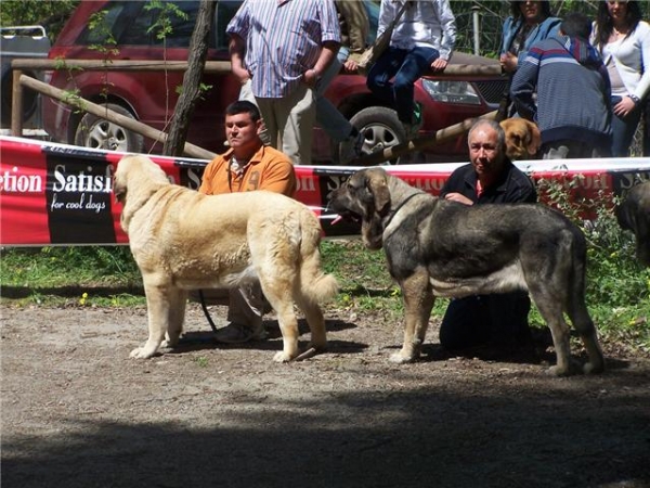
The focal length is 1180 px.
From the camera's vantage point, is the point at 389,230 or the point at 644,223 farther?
the point at 389,230

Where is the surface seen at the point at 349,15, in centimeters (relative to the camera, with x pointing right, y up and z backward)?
(24, 229, -1180)

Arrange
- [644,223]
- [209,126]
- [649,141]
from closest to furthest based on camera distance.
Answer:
[644,223] → [649,141] → [209,126]

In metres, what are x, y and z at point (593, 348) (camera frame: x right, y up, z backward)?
(1.67, -0.65, -7.31)

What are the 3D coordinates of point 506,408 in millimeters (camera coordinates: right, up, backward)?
(1020, -923, -6613)

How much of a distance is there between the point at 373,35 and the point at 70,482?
9.26 m

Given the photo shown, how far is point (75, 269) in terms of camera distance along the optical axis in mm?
10641

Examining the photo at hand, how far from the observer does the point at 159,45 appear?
1404cm

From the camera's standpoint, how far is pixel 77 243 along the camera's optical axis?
10.2 metres

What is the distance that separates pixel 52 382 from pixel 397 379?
2146mm

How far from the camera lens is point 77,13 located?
47.6ft

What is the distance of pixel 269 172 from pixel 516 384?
2.35 m

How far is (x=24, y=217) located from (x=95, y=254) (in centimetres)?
82

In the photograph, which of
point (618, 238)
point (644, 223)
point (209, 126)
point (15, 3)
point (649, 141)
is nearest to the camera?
point (644, 223)

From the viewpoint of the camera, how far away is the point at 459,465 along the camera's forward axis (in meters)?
5.57

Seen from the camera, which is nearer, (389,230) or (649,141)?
(389,230)

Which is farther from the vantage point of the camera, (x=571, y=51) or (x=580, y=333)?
(x=571, y=51)

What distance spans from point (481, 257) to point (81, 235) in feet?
13.9

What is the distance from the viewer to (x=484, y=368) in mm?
7680

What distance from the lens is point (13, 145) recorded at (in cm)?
1023

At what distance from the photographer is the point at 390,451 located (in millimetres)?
5812

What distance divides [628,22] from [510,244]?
411cm

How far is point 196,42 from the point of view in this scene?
35.3 feet
